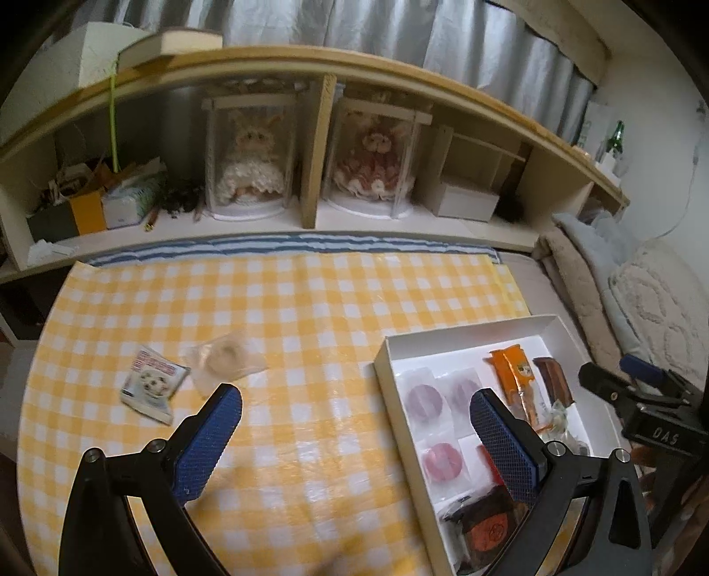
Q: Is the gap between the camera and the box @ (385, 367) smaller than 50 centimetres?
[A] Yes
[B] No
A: [A] Yes
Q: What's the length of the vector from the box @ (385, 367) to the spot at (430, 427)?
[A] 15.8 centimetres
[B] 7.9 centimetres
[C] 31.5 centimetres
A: [B] 7.9 centimetres
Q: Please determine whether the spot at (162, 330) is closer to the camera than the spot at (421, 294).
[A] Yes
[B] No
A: [A] Yes
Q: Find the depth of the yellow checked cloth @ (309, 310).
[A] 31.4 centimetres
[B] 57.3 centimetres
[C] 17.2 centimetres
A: [A] 31.4 centimetres
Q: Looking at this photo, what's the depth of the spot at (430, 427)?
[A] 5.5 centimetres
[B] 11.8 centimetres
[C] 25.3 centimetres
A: [C] 25.3 centimetres
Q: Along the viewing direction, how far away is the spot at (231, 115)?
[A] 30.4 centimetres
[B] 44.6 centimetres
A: [A] 30.4 centimetres
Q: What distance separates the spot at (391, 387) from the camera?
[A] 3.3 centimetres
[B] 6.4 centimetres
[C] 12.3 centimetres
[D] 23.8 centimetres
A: [D] 23.8 centimetres
